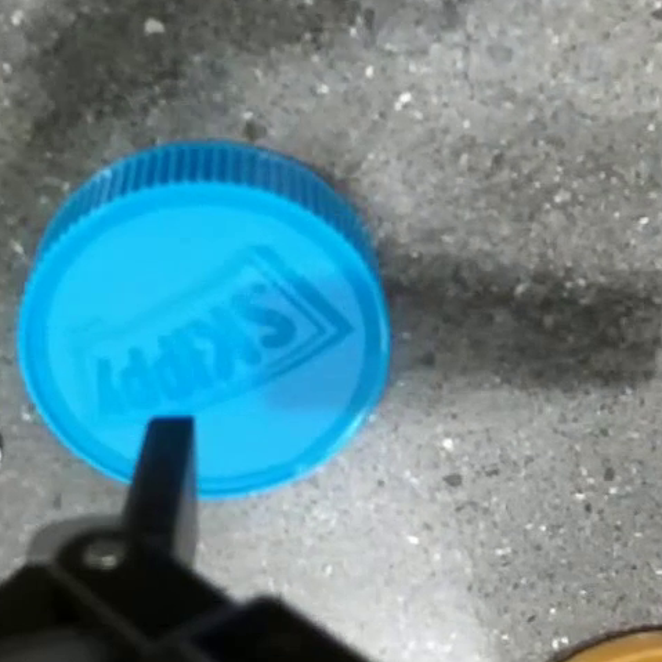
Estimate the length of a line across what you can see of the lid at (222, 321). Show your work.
Real size ≈ 6.9 cm
Edge pixels: (26, 279), (389, 358)
Size in pixels = √((389 − 26)² + (358 − 279)²) = 371 px
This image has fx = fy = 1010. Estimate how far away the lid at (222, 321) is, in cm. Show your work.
Depth = focal length × real size / size in pixels = 1010 × 6.9 / 371 = 18.8 cm
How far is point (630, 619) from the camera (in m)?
0.261
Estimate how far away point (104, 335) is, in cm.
18.9
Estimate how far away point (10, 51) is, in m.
0.184
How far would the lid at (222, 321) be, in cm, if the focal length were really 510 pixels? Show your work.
Depth = focal length × real size / size in pixels = 510 × 6.9 / 371 = 9.5 cm
